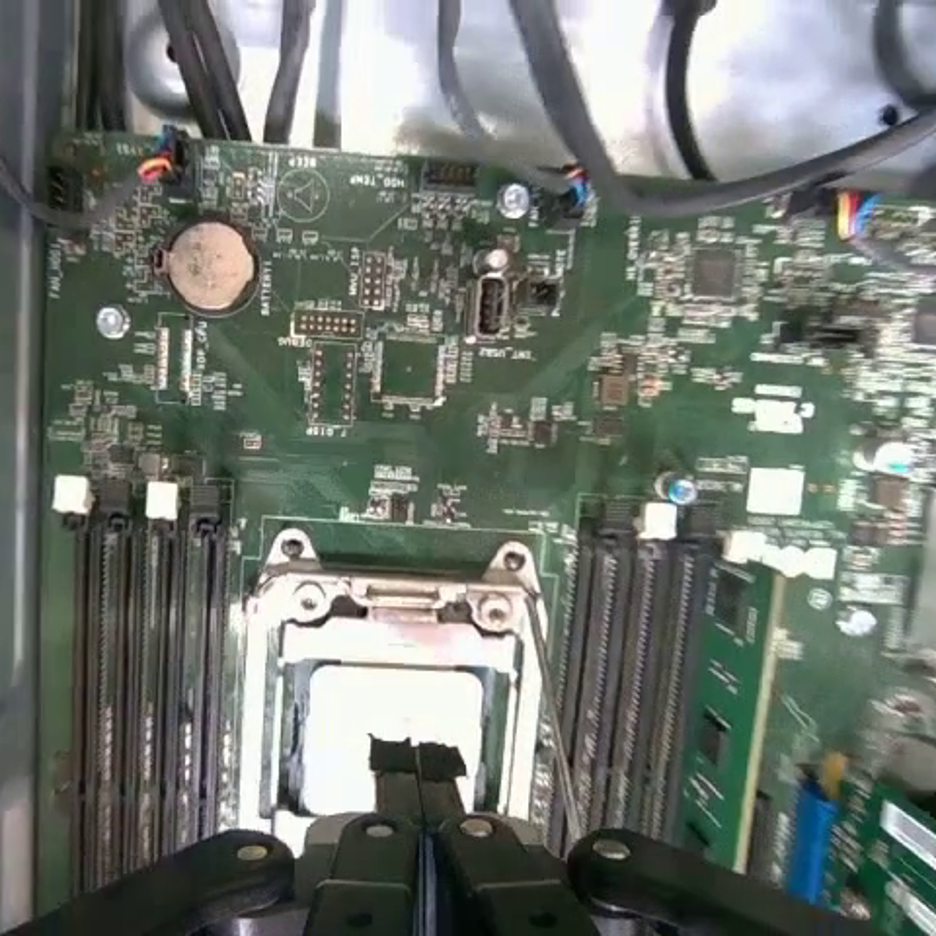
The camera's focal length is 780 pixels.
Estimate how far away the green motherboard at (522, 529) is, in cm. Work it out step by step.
True size ≈ 22.8 cm
Edge pixels: (43, 524), (927, 535)
Size in the image = √((927 - 43)² + (535 - 524)²) = 884 px
Distance = focal length · true size / size in the image = 780 · 22.8 / 884 = 20.1 cm
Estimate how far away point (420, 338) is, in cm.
19.1
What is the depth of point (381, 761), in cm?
14.9
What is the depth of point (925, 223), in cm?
19.2
